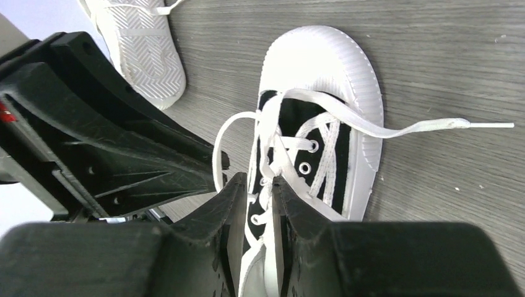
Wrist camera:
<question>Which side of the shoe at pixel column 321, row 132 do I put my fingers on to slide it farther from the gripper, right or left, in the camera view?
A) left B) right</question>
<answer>A) left</answer>
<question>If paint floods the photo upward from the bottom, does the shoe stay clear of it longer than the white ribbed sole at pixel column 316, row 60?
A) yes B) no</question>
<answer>B) no</answer>
